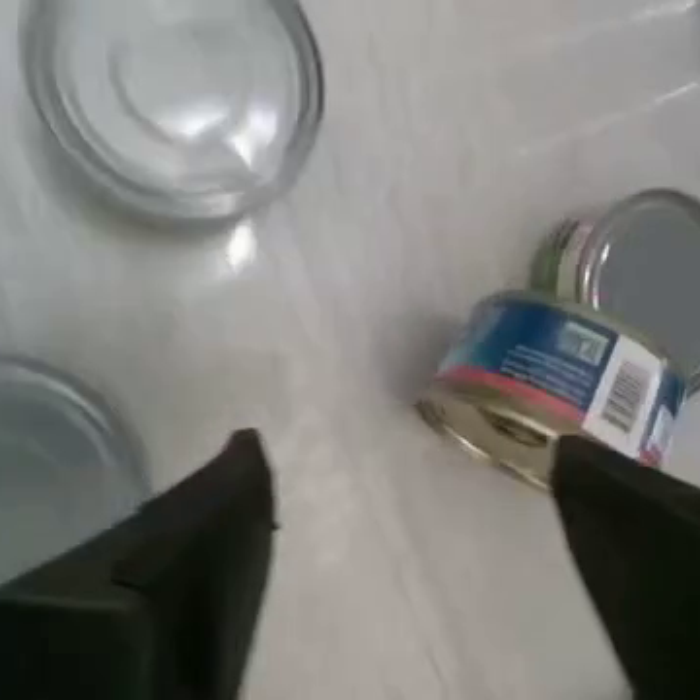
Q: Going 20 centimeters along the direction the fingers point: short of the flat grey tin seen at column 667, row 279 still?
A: no
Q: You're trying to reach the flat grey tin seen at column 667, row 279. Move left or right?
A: right
